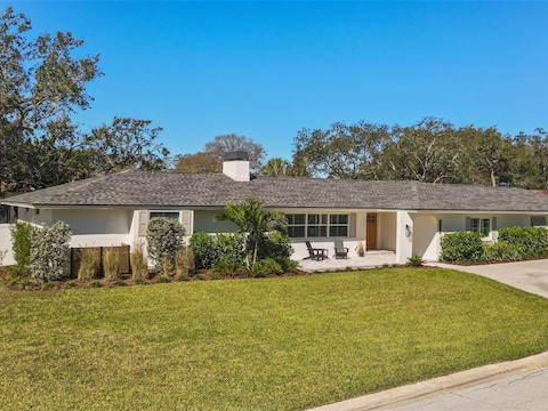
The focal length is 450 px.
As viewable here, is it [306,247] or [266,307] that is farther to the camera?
[306,247]

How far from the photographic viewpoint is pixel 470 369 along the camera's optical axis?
6.88m

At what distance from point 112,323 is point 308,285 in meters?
6.28

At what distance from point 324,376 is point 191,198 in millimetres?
12806

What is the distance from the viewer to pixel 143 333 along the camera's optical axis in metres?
8.81

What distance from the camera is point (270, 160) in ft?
94.0

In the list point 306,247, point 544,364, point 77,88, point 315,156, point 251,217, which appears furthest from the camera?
point 315,156

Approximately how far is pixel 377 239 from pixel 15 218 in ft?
58.3

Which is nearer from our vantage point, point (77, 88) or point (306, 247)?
point (306, 247)

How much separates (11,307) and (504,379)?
10.4 m

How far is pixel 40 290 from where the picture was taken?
12941 millimetres

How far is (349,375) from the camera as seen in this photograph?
21.5 feet

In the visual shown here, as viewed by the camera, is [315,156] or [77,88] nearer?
[77,88]

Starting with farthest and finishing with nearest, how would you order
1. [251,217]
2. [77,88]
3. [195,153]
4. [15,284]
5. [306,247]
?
[195,153] → [77,88] → [306,247] → [251,217] → [15,284]

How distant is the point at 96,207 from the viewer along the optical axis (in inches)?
632

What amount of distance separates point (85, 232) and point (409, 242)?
13110 mm

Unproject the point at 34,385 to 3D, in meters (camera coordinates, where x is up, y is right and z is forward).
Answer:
(-2.43, -3.23, 6.30)

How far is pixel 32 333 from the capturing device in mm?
8750

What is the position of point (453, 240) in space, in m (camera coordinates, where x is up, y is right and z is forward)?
(-1.56, 8.04, 19.85)

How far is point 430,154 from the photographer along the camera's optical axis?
43154 mm

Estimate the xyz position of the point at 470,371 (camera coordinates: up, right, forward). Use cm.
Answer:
(-254, 302, 678)

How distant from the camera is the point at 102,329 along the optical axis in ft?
29.9

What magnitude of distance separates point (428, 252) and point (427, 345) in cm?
1365
